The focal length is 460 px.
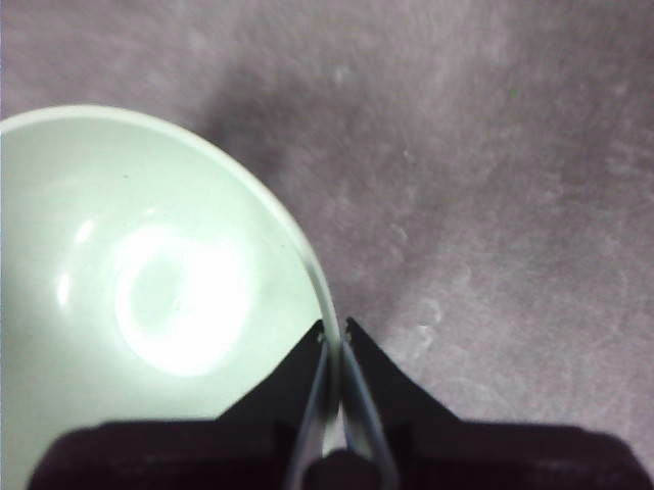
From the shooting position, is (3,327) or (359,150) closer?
(3,327)

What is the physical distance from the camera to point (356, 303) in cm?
21.9

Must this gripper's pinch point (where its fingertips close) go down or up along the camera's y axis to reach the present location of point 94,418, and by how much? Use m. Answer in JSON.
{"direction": "down", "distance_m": 0.035}

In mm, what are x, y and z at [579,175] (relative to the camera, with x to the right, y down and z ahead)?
(110, -31, 208)

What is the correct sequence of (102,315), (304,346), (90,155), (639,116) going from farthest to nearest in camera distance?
(639,116), (102,315), (90,155), (304,346)

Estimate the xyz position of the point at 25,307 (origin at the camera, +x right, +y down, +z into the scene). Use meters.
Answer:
(-0.104, 0.022, 0.155)

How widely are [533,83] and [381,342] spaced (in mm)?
139

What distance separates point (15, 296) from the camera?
153 millimetres

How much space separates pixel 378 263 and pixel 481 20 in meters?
0.123

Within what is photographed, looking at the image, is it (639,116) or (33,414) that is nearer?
(33,414)

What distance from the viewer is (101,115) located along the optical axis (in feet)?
0.401

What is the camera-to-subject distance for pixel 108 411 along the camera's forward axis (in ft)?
0.537

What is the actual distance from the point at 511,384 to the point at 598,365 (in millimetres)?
38

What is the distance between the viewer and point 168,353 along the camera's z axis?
6.88 inches

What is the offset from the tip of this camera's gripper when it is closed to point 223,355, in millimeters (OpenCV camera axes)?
(-42, 16, 39)

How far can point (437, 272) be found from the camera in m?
0.214

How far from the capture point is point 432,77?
0.714 ft

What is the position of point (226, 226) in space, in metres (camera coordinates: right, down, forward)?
(-0.038, -0.006, 0.160)

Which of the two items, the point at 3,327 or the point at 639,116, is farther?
the point at 639,116

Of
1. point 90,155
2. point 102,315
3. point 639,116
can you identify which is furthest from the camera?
point 639,116

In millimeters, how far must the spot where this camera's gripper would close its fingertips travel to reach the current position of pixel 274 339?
34

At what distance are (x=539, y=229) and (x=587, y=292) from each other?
0.035 metres

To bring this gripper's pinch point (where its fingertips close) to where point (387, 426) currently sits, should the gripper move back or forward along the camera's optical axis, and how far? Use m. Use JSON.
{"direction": "back", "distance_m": 0.059}

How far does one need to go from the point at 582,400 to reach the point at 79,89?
0.285 meters

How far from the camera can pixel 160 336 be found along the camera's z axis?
174 millimetres

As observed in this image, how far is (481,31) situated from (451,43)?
0.015m

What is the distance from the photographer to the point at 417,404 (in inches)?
3.36
